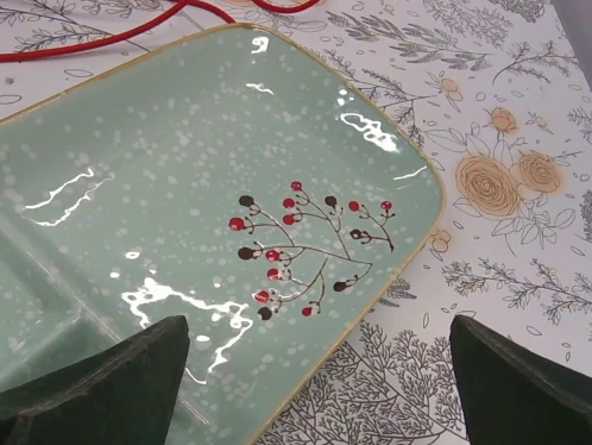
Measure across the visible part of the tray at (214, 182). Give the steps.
Actual size ≈ 13.5 cm
Opposite edges: (1, 121), (302, 383)
Apparent size = √((302 - 1)² + (383 - 121)²) = 399 px
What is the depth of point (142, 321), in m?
0.159
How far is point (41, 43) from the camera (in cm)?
20.9
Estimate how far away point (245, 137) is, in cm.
20.7
